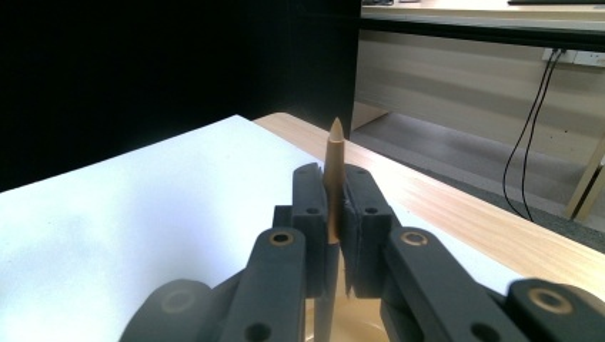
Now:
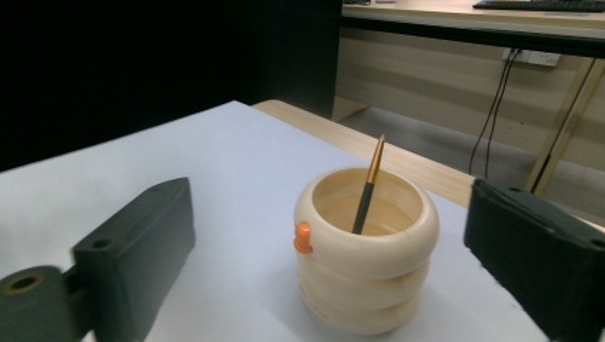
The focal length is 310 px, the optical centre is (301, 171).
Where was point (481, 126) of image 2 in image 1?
[517, 134]
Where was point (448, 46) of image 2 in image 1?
[479, 47]
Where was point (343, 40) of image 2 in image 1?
[362, 43]
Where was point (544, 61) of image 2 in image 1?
[594, 62]
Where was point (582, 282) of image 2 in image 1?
on the gripper
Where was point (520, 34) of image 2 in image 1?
[566, 32]
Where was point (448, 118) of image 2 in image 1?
[479, 126]
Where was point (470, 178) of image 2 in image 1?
[507, 216]
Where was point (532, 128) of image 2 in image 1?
[579, 137]
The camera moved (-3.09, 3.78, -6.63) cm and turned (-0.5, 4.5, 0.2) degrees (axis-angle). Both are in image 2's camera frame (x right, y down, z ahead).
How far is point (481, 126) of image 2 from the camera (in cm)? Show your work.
Match in image 1: (517, 134)
Lens distortion: small
Corrected for the turn = (517, 134) rotated by (0.5, -4.5, -0.2) degrees = (483, 132)
Shift in y = 132 − 126 = 6 px, too small to triangulate
Depth by eye ≈ 132.2 cm
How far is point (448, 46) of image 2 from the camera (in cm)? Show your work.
Match in image 1: (479, 47)
Lens distortion: small
Corrected for the turn = (479, 47) rotated by (0.5, -4.5, -0.2) degrees = (448, 48)
Shift in y = 48 − 46 = 2 px, too small to triangulate
Depth by eye ≈ 128.6 cm
